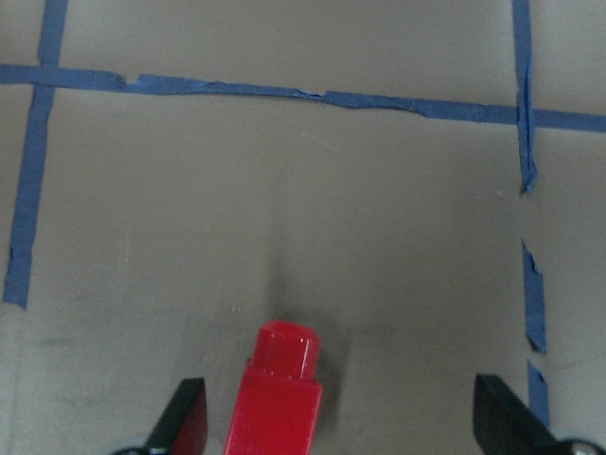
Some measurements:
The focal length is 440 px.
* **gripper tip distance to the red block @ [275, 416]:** 28 millimetres
